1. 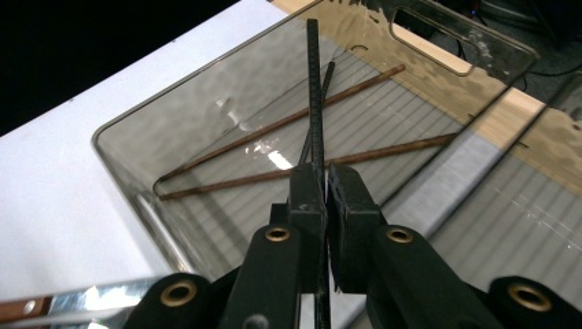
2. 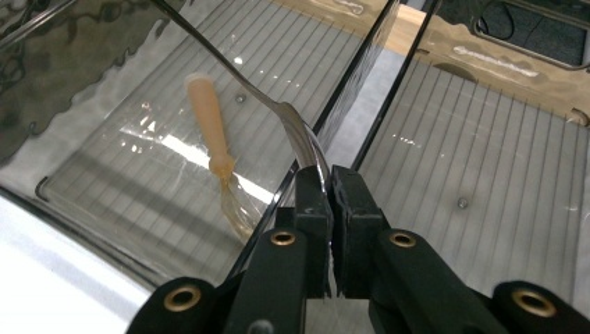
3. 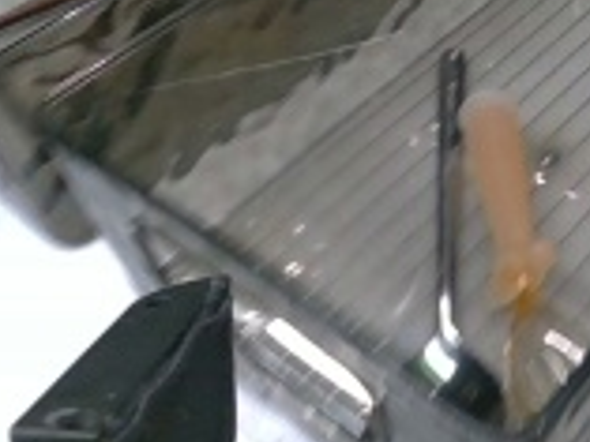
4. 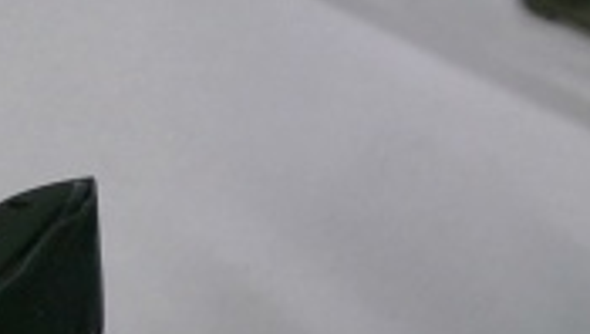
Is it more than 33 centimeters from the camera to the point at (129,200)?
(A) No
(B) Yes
A
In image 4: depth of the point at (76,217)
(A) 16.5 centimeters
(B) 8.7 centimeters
B
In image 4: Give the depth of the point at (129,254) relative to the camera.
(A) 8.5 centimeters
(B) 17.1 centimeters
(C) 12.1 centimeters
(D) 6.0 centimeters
B
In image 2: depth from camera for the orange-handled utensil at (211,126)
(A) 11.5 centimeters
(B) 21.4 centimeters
B
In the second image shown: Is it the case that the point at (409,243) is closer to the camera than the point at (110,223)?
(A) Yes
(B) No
A
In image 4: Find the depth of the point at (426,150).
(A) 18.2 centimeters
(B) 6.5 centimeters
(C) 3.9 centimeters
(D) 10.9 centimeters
A
